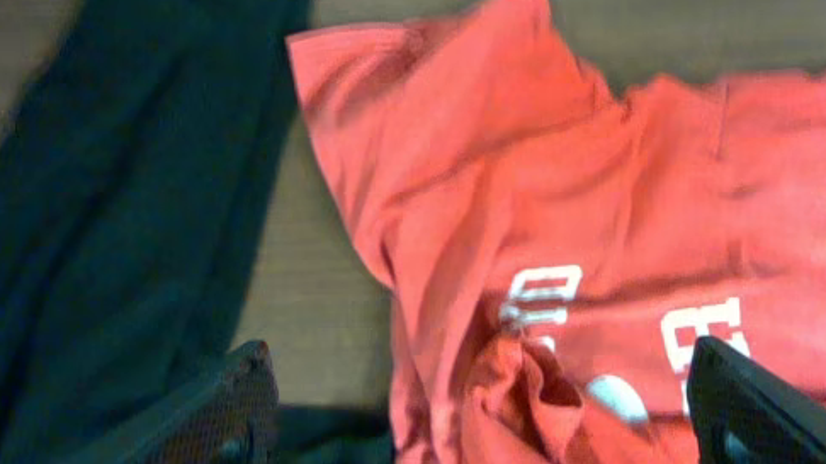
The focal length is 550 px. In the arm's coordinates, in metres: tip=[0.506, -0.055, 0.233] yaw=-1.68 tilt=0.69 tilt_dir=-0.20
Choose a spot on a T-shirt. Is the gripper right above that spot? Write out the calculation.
T-shirt: at (780, 211)
Where the gripper would land: (453, 324)
Error right in the image ~ 0.212 m
Error up in the image ~ 0.072 m
Image right, in the arm's axes = (cos(yaw), sin(yaw)) = (cos(-1.68), sin(-1.68)) = (-0.109, -0.994)
Image up, in the arm's axes = (-sin(yaw), cos(yaw)) = (0.994, -0.109)
Move = error right * image right + error up * image up = 0.212 * (-0.109, -0.994) + 0.072 * (0.994, -0.109) = (0.048, -0.219) m
Goal = tip + move = (0.506, -0.055) + (0.048, -0.219) = (0.554, -0.274) m
Length of the move = sqrt(0.048**2 + (-0.219)**2) = 0.224 m
Lined up (within 0.02 m)? 0.224 >= 0.02, so no
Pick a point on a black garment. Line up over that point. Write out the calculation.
Black garment: at (101, 242)
Where the gripper would land: (453, 324)
Error right in the image ~ -0.189 m
Error up in the image ~ 0.040 m
Image right, in the arm's axes = (cos(yaw), sin(yaw)) = (cos(-1.68), sin(-1.68)) = (-0.109, -0.994)
Image up, in the arm's axes = (-sin(yaw), cos(yaw)) = (0.994, -0.109)
Move = error right * image right + error up * image up = -0.189 * (-0.109, -0.994) + 0.040 * (0.994, -0.109) = (0.060, 0.184) m
Goal = tip + move = (0.506, -0.055) + (0.060, 0.184) = (0.566, 0.129) m
Length of the move = sqrt(0.060**2 + 0.184**2) = 0.194 m
Already lined up (within 0.02 m)? 0.194 >= 0.02, so no
